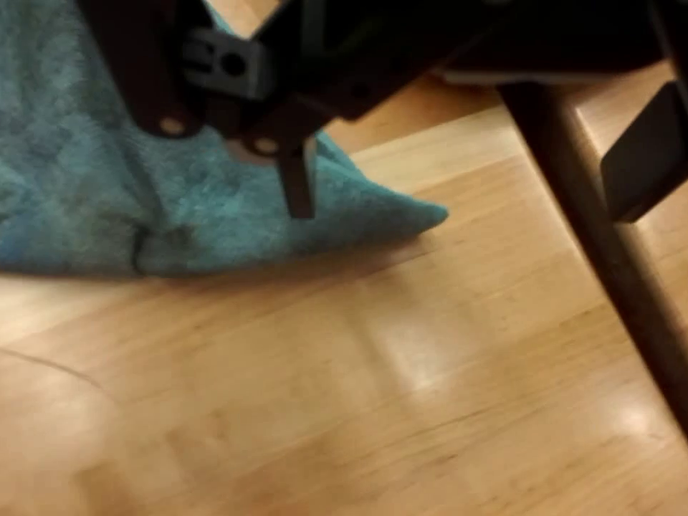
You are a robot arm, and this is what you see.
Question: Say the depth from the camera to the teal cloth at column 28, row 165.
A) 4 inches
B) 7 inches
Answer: B) 7 inches

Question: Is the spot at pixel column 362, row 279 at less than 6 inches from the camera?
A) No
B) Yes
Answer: A) No

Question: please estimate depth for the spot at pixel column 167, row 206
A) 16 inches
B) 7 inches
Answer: B) 7 inches

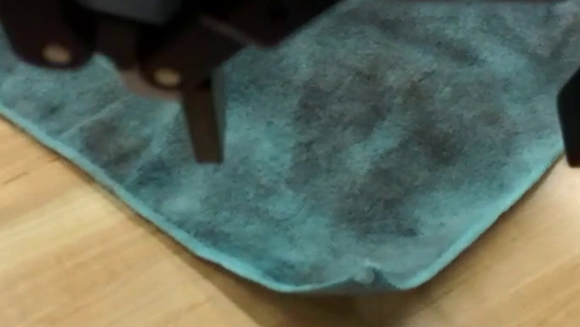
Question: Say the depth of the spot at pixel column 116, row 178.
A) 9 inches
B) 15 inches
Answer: A) 9 inches

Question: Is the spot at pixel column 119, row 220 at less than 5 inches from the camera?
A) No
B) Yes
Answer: A) No

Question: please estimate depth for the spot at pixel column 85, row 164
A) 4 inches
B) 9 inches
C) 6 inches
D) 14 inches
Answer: B) 9 inches

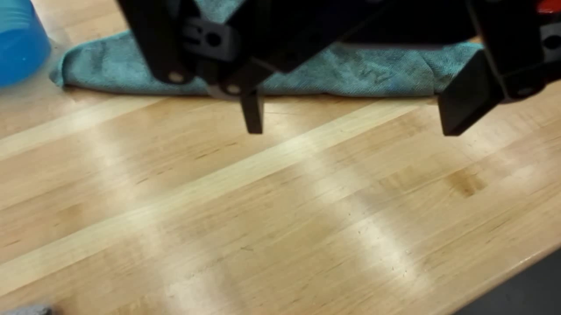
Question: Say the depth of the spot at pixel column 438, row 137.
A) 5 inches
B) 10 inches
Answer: B) 10 inches

